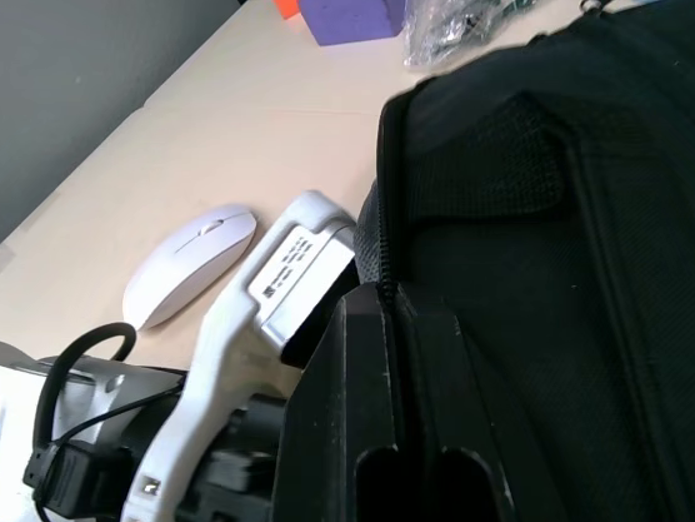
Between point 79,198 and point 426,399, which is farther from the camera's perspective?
point 79,198

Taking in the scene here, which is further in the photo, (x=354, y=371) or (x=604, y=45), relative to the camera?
(x=604, y=45)

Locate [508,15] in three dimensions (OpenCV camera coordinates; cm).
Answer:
(12.4, -18.9, 37.4)

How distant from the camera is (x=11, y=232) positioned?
0.63 metres

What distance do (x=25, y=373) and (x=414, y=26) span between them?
1.210 feet

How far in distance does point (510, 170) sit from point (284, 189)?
9.87 inches

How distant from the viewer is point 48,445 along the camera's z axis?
0.14 m

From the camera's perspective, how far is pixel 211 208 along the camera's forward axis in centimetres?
38.5

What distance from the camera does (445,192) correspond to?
12.7cm

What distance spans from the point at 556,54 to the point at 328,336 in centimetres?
15.9

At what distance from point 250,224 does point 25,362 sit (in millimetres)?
173

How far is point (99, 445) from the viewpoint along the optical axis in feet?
0.45

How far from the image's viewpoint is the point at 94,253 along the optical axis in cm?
43.2

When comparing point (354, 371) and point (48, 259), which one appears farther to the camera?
point (48, 259)

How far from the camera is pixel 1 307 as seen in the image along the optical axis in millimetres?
452

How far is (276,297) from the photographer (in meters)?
0.13

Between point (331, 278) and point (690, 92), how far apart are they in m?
0.13

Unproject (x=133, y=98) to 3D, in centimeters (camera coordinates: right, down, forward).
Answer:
(-30.7, -23.2, 68.8)

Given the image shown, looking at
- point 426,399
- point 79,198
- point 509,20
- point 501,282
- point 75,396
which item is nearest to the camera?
point 426,399

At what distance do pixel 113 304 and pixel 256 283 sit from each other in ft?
0.91

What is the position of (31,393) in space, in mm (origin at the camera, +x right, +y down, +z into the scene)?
(-104, 44, 159)

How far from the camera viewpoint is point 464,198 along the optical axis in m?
0.12

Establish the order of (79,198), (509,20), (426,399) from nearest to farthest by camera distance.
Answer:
(426,399) < (509,20) < (79,198)
